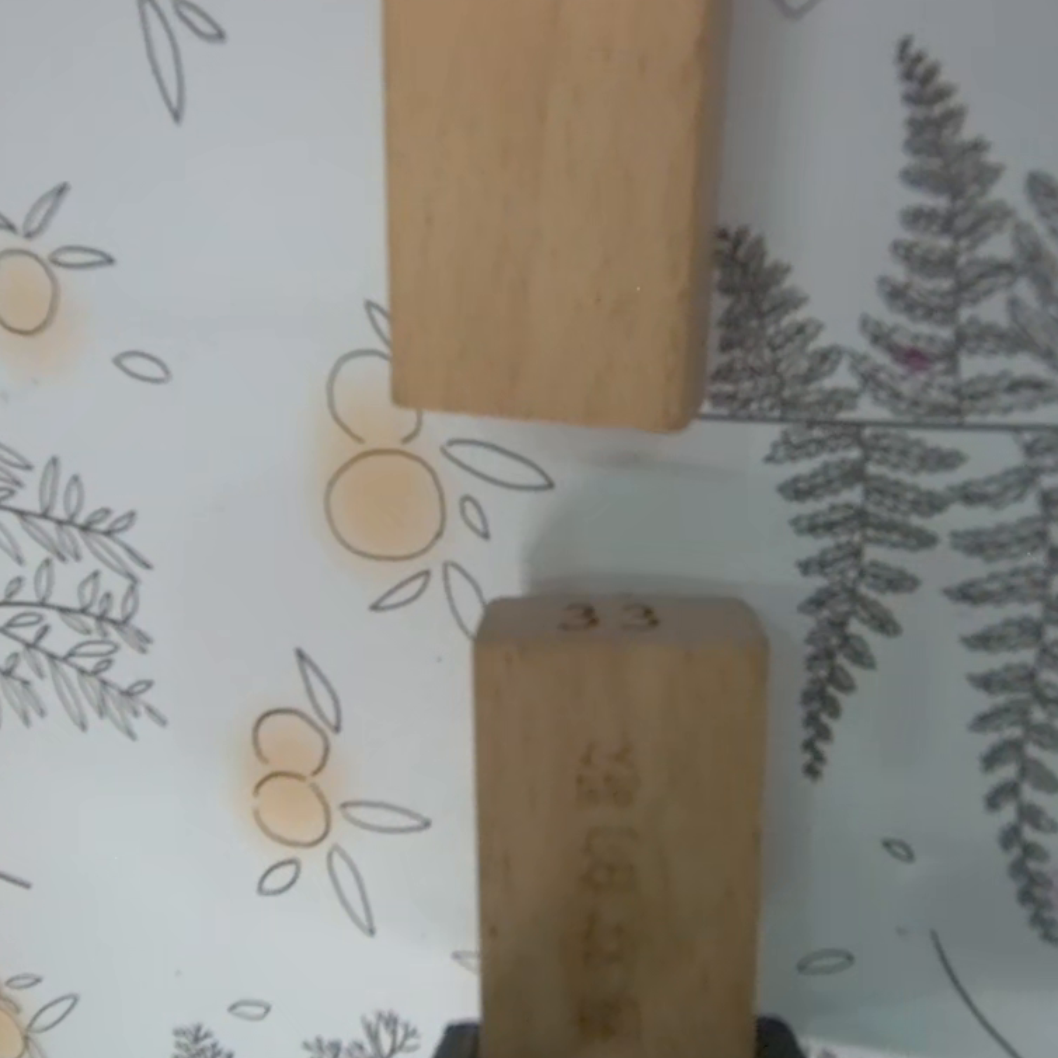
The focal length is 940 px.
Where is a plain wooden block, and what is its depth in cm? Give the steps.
Location: (622, 689)
Endpoints: (481, 983), (754, 983)
Span in the image = 754 − 481 = 273 px
Actual span ≈ 2.4 cm
Depth = focal length × actual span / span in the image = 940 × 2.4 / 273 = 8.3 cm
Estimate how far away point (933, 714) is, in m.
0.09
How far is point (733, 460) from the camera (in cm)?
8.9
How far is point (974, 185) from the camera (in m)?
0.08
